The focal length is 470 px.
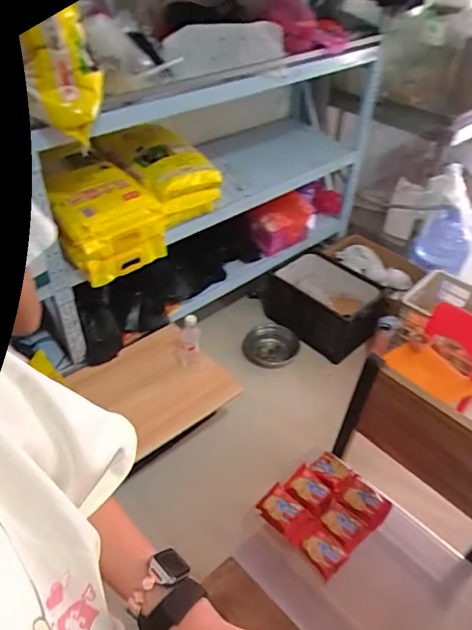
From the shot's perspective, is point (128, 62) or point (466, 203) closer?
point (128, 62)

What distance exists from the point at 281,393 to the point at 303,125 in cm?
112.2

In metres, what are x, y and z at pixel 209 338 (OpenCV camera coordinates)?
(-0.110, 0.098, 1.975)

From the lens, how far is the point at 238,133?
2.138 m

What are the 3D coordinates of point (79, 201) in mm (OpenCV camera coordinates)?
(-436, -317, 1315)

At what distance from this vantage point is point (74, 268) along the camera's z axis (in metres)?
1.323

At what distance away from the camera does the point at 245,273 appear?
6.230 feet

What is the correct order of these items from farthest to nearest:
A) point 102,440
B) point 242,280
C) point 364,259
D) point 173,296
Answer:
1. point 364,259
2. point 242,280
3. point 173,296
4. point 102,440

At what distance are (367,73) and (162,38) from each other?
0.907 metres

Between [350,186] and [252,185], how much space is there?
61.8 cm

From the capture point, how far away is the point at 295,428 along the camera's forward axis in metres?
1.797

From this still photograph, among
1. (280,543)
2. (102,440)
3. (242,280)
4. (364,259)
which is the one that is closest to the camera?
(102,440)

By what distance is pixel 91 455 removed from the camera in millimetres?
428

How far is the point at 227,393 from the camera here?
1513mm

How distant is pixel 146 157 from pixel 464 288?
1.351 metres

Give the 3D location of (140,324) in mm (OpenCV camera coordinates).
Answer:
(-341, 35, 1682)

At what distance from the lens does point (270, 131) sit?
2.079 m

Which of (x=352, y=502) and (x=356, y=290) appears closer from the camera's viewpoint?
(x=352, y=502)

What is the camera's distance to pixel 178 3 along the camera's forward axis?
135.5cm

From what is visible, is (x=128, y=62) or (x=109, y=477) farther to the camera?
(x=128, y=62)

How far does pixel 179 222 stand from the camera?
153.6 cm

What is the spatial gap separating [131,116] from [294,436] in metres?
1.213

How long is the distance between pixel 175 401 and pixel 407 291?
1.105m
